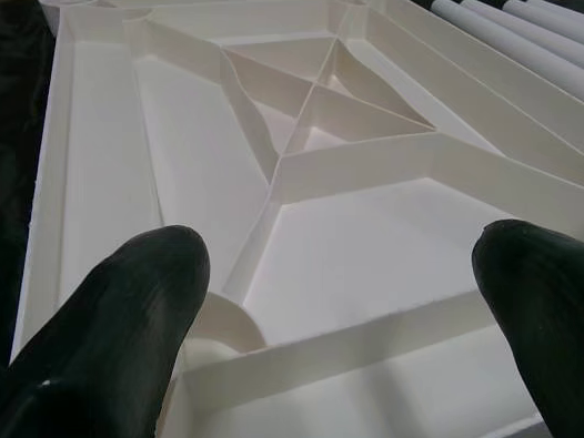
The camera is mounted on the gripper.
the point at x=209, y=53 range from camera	31.8 centimeters
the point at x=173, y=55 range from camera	33.2 centimeters
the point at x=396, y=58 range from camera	37.1 centimeters
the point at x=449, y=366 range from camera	15.3 centimeters
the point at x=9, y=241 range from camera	19.4 centimeters
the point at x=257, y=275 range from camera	18.7 centimeters
